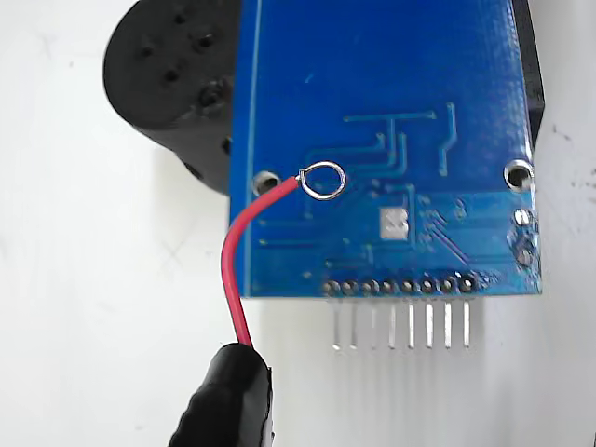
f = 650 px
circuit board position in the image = (391, 94)
